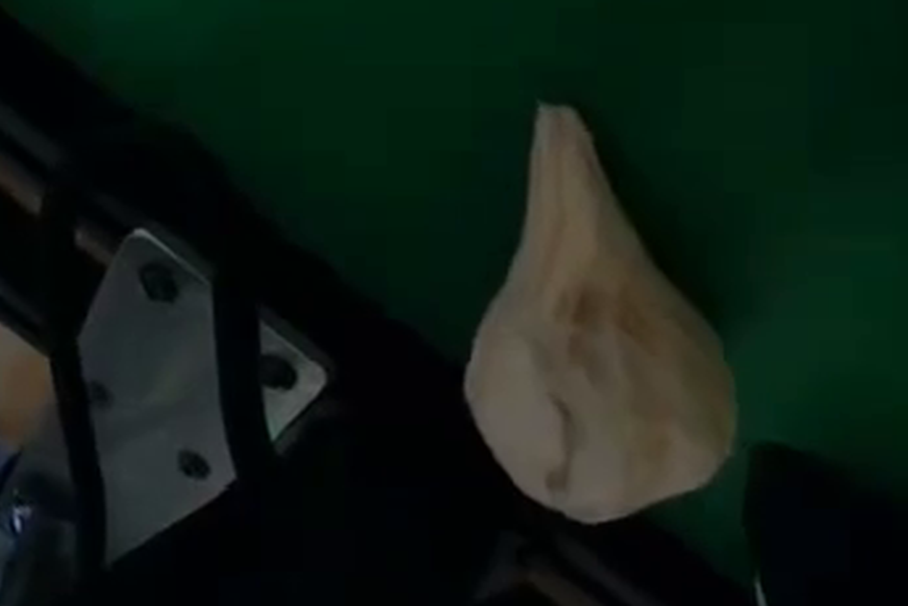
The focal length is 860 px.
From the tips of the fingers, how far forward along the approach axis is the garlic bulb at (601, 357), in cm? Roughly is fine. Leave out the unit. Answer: 4
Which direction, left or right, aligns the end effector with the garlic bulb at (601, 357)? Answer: right
